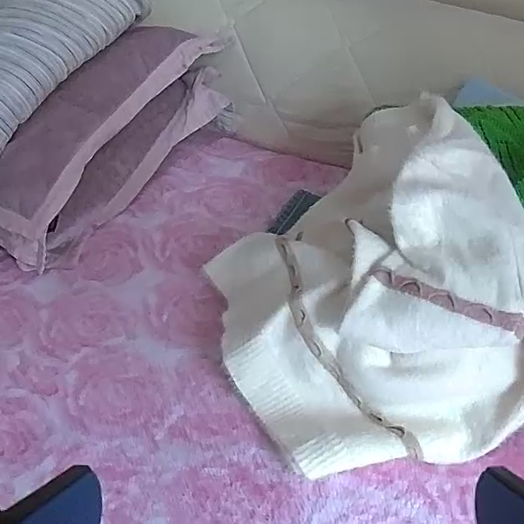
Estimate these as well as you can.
Question: Turned upside down by a half turn, would the image show the cream sweater located at <404, 320> in its right half?
Answer: no

Question: Using clock directions with 12 straight ahead, is the cream sweater located at <404, 320> nearer 3 o'clock or 9 o'clock for someone in front of the camera facing it?
Answer: 9 o'clock

